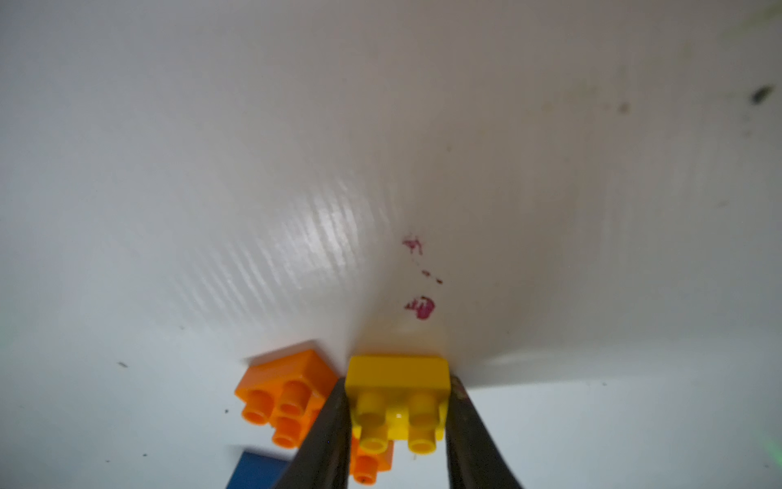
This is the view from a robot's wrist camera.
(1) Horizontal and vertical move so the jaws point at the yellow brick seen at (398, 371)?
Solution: Right by 0 mm; up by 13 mm.
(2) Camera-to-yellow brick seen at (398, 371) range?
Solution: 89 mm.
